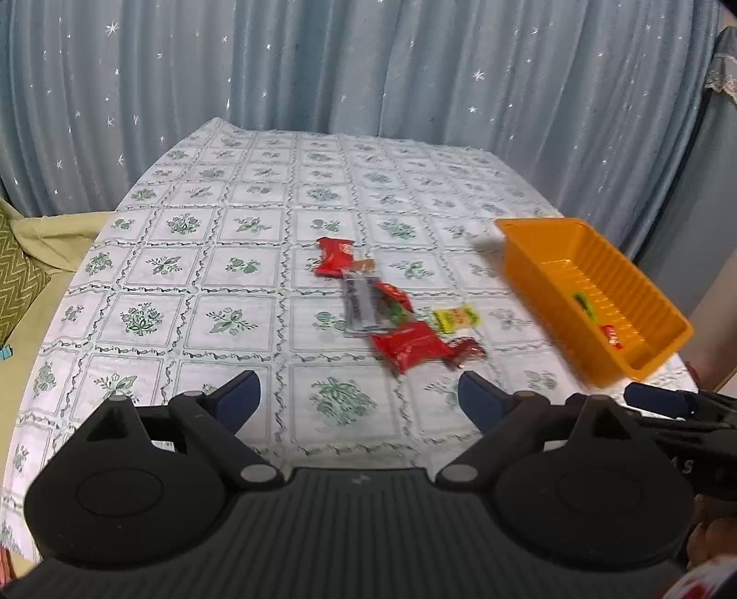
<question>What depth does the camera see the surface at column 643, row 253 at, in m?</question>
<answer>About 1.105 meters from the camera.</answer>
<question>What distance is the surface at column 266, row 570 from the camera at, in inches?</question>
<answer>Roughly 1.4 inches from the viewpoint.</answer>
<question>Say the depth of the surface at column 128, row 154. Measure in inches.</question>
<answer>Somewhere near 29.4 inches.</answer>
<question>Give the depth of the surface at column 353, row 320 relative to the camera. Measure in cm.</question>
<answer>Depth: 32.4 centimeters.</answer>
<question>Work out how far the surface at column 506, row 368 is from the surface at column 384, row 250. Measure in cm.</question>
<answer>Looks like 21.3 centimeters.</answer>
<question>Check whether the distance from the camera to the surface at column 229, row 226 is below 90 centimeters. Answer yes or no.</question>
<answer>Yes.</answer>
